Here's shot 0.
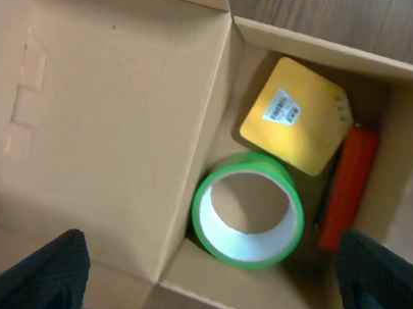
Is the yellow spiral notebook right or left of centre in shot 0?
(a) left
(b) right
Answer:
b
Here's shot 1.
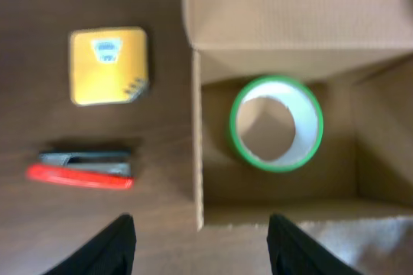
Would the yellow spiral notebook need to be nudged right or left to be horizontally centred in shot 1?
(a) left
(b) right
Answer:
b
